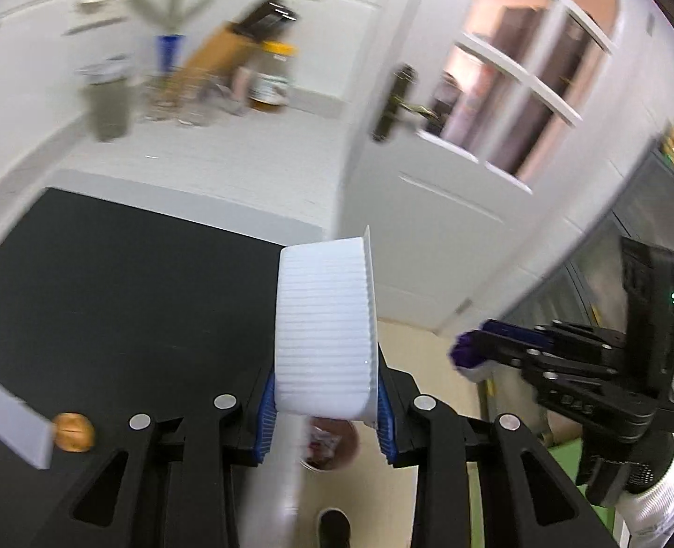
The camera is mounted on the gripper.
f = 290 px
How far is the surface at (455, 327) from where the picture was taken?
About 54.0 inches
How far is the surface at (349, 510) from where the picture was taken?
About 30.9 inches
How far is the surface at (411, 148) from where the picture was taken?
About 28.6 inches
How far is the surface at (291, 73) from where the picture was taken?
About 21.5 inches
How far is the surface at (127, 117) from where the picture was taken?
About 15.3 inches
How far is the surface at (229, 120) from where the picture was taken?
About 20.6 inches
